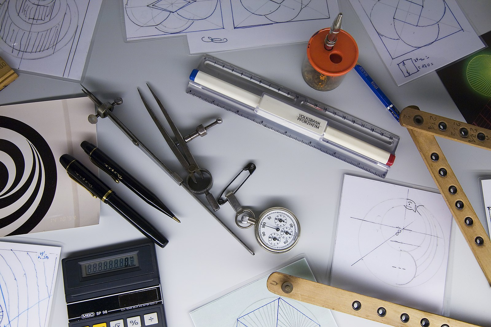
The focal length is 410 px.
- How long is the black fountain pen at x=110, y=197 in actual size?
- Roughly 12.5 centimetres
- Tell me if the plastic ruler in case at x=294, y=115 would slide into a 2 centimetres opening without touching the sides.
- No
- I'd like to know the width of the black fountain pen at x=110, y=197.
- Roughly 1.2 centimetres
- how big is the stopwatch metal case at x=260, y=222 lengthwise
- Roughly 7.8 centimetres
- Next: overall length of the plastic ruler in case at x=294, y=115.
- Roughly 21.0 centimetres
- Would a 8 centimetres slot accommodate the clear plastic jar at x=328, y=60 widthwise?
- Yes
- Does the stopwatch metal case at x=260, y=222 stretch wider than 2.7 centimetres?
- Yes
